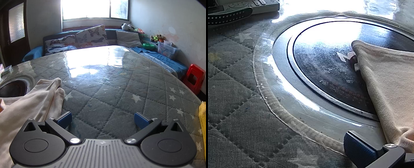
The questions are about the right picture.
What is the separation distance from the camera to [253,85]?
0.674 ft

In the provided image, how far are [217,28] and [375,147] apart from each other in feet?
0.931

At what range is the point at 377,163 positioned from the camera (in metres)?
0.084

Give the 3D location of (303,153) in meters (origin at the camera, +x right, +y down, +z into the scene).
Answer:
(-0.004, 0.050, 0.152)

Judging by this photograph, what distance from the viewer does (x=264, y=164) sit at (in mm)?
141

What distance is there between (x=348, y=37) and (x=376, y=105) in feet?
0.485

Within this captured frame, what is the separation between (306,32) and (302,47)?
45 millimetres

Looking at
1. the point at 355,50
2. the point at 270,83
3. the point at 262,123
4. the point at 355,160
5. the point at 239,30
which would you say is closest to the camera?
the point at 355,160

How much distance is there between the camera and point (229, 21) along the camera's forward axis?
1.020ft

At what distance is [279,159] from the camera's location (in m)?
0.146

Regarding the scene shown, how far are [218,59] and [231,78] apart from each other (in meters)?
0.045

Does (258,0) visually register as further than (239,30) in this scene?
Yes

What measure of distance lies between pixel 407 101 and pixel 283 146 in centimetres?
13.9

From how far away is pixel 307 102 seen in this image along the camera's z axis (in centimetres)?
20.0

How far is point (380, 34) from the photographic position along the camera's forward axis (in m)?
0.342

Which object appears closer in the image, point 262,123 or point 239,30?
point 262,123

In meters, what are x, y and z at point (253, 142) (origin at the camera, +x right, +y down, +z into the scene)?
(-0.043, 0.044, 0.154)

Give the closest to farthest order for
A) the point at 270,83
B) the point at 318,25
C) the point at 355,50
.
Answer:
the point at 270,83 → the point at 355,50 → the point at 318,25

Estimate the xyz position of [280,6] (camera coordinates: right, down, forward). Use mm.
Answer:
(-55, -150, 395)

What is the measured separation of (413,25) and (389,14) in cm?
6.0

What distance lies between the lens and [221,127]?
0.160 metres

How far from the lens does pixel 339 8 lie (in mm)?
417

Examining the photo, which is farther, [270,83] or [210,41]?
[210,41]
